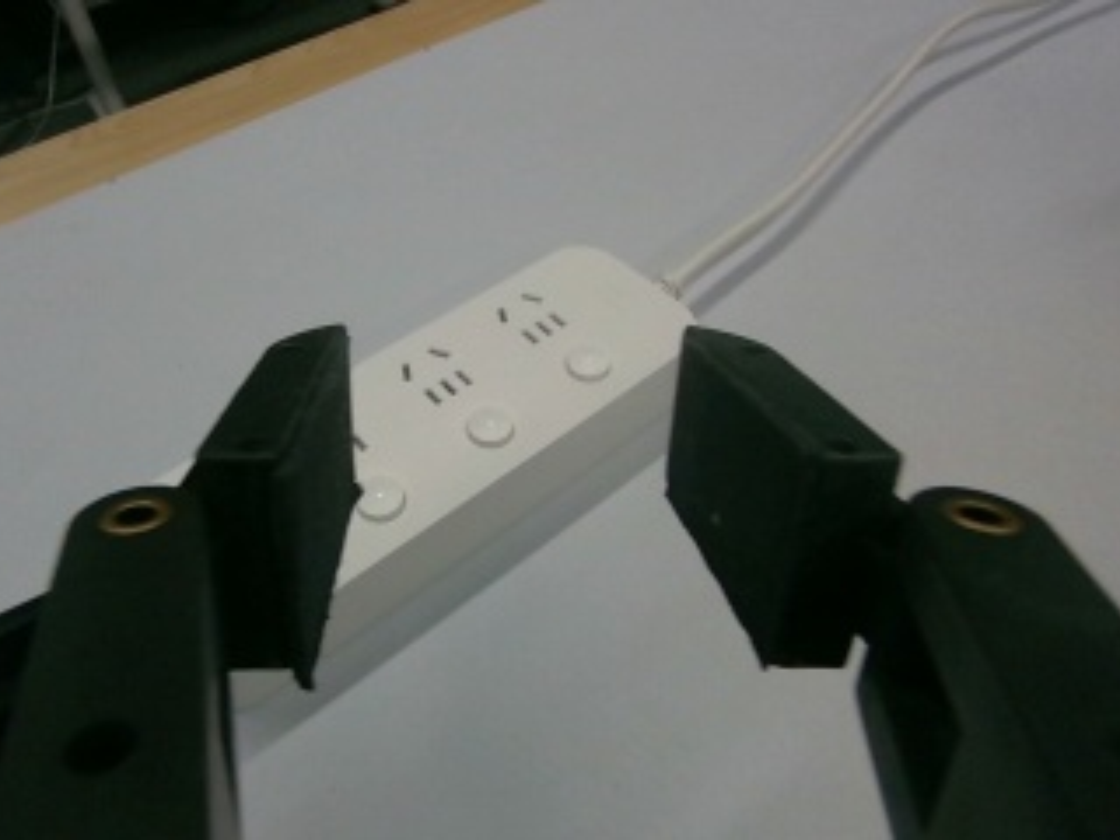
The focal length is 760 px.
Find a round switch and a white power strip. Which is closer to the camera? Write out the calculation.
Round switch: at (383, 502), depth ~ 22.5 cm
White power strip: at (505, 397), depth ~ 25.0 cm
Comparison: 22.5 < 25.0
Closer: round switch
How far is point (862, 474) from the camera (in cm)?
7.7
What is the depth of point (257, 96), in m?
0.490
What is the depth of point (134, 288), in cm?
34.8
